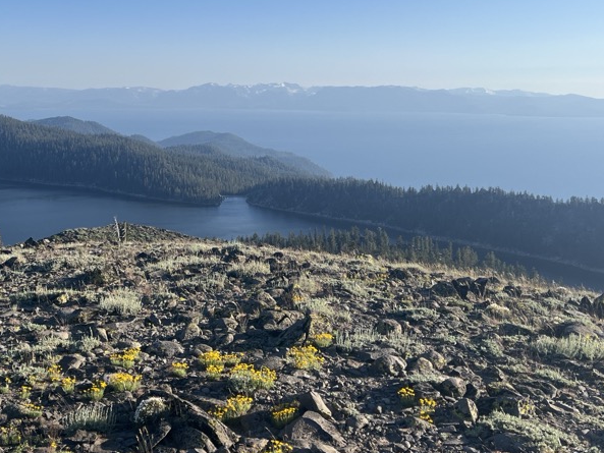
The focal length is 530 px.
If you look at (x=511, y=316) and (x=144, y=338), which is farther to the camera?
(x=511, y=316)

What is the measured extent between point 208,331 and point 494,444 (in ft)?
23.9

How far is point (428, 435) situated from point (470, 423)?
2.73 feet

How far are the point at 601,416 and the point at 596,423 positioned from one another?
0.51 m

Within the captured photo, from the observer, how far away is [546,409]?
1059 cm

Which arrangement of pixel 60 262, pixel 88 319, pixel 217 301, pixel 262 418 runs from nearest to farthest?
pixel 262 418, pixel 88 319, pixel 217 301, pixel 60 262

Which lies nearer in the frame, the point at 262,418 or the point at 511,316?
the point at 262,418

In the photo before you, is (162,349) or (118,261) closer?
(162,349)

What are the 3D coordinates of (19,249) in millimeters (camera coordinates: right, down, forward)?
(-15388, 1364, 27584)

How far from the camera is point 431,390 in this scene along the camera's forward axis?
34.6ft

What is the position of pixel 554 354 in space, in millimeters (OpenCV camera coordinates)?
(5942, 3021, 14008)

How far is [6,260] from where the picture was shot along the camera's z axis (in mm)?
23023

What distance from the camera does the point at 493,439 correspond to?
29.5 ft

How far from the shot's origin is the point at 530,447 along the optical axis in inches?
346

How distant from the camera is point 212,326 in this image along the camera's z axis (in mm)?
14275

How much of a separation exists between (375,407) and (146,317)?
24.6 ft

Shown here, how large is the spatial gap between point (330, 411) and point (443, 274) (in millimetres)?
17322

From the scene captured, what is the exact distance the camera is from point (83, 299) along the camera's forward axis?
16307 millimetres

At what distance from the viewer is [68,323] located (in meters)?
13.9

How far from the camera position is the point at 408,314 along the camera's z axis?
16579 mm

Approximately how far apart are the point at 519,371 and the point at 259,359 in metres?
5.65

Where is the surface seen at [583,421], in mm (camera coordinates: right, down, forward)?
(4742, 3314, 10230)

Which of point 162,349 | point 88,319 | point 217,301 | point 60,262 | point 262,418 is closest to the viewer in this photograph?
point 262,418
